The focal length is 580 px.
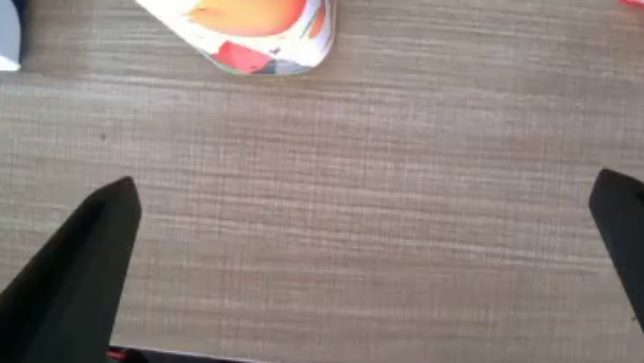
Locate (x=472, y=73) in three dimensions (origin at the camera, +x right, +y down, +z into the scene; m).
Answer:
(0.081, -0.058, 0.317)

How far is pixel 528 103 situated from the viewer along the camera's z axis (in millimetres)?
314

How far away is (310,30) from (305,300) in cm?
14.1

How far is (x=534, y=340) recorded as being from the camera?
0.307m

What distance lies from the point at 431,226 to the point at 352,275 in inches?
1.99

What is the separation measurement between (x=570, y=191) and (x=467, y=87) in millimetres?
79

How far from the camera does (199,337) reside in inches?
12.39

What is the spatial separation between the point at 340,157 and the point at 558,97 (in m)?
0.121

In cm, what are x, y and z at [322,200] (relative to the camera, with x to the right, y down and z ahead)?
(0.1, 1.0, 31.7)

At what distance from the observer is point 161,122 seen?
0.326 m

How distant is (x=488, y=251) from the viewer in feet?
1.017

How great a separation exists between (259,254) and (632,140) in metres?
0.210

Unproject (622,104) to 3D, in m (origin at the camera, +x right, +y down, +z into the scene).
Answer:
(0.160, -0.041, 0.312)

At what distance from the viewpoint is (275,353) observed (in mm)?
313

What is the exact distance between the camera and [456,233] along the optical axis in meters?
0.311

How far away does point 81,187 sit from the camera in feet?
1.065

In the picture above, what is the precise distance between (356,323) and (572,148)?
14.9cm

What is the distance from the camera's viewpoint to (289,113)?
0.322 meters
